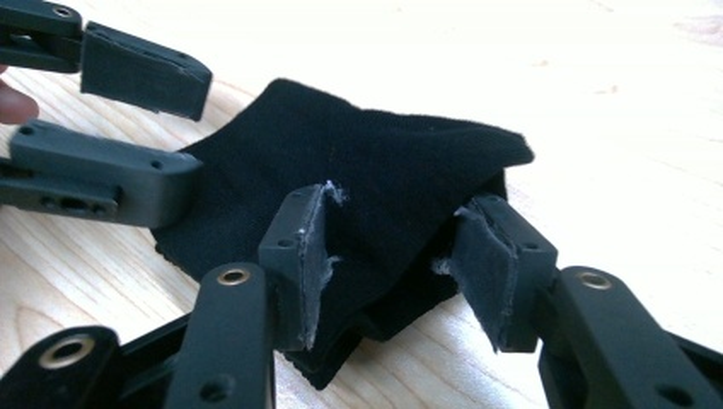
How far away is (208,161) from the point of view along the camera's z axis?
0.103m

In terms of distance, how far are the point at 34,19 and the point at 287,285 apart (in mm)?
118

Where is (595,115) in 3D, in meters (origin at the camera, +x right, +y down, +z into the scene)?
(0.103, -0.040, 0.160)

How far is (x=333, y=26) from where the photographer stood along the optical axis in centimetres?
20.5

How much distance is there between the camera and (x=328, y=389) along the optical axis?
0.114 meters

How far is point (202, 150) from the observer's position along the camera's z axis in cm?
10.5

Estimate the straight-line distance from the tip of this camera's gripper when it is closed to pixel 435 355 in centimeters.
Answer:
4.2

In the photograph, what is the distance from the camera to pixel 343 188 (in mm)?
94

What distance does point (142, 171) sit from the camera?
9.2cm

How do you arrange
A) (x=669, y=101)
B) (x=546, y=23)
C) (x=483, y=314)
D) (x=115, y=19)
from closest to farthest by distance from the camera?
(x=483, y=314) → (x=669, y=101) → (x=546, y=23) → (x=115, y=19)

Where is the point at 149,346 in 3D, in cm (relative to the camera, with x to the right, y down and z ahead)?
(-3.7, 2.5, 6.5)

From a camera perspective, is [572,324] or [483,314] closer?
[572,324]

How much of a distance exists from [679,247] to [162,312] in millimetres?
184

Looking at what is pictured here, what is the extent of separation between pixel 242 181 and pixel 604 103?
0.159 metres

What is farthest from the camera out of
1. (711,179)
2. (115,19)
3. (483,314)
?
(115,19)

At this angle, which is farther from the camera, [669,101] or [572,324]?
[669,101]

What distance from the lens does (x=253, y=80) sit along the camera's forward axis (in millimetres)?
188

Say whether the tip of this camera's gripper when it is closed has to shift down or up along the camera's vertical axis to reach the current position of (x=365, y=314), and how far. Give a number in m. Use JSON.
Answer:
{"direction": "down", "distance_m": 0.018}

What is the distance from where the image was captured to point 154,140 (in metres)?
0.173

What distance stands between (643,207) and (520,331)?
0.096 meters

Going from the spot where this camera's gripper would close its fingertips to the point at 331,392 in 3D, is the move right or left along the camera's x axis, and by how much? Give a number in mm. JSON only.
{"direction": "left", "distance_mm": 18}

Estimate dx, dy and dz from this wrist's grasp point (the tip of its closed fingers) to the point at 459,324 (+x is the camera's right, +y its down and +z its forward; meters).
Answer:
(0.024, 0.031, 0.008)

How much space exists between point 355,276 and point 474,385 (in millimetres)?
55

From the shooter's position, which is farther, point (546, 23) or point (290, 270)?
point (546, 23)

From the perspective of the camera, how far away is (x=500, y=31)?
0.192 meters

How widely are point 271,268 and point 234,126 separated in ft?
0.170

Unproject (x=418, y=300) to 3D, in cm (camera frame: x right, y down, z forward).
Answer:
(1.7, 2.8, 10.7)
